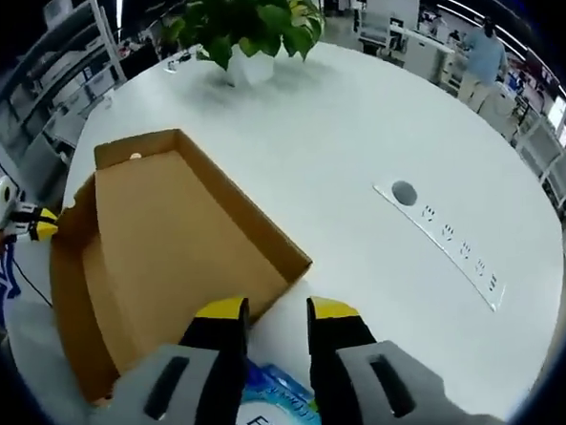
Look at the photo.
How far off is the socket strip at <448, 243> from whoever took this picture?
0.202 m.
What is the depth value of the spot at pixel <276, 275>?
0.193 m.
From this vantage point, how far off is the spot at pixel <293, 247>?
0.174 m.
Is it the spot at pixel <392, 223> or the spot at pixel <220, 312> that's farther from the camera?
The spot at pixel <392, 223>.
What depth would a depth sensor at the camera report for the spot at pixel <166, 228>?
0.188 m.
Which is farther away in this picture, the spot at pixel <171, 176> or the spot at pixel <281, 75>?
The spot at pixel <281, 75>.
